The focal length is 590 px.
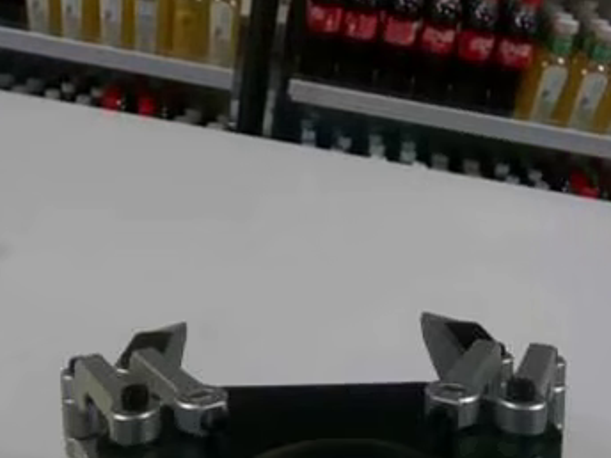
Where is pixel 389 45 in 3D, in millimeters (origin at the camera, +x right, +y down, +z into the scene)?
(155, -340, 1079)

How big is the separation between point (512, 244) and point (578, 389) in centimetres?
17.6

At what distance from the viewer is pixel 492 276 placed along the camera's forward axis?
0.477 metres

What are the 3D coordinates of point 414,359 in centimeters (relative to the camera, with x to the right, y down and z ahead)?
(6.8, 8.2, 37.6)

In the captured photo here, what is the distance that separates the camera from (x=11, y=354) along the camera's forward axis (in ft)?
1.058

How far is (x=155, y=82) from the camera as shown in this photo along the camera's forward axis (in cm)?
129.4

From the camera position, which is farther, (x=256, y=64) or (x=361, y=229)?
(x=256, y=64)

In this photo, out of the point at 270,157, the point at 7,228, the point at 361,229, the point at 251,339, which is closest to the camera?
the point at 251,339

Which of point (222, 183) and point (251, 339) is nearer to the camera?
point (251, 339)

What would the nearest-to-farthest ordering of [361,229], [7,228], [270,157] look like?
[7,228]
[361,229]
[270,157]

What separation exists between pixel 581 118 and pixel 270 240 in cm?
86.0

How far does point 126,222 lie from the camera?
1.491ft

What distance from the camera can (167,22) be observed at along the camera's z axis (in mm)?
1101

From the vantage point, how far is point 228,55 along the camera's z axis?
1.105 m

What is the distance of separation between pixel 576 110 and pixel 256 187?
2.614ft

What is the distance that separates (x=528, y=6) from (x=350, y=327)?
867 millimetres

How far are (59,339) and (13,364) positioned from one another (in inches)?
1.11

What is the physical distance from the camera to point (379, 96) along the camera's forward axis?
3.565ft

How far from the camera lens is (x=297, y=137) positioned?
130.9cm

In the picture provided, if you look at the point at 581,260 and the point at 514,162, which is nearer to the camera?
the point at 581,260

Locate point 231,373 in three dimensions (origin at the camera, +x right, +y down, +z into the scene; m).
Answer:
(-0.042, 0.082, 0.339)

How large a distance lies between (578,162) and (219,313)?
3.738 ft

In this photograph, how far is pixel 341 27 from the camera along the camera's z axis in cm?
107.1
